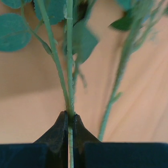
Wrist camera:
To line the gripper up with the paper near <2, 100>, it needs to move 6.2 centimetres to the left.
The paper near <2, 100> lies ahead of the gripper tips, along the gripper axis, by 0.7 centimetres.
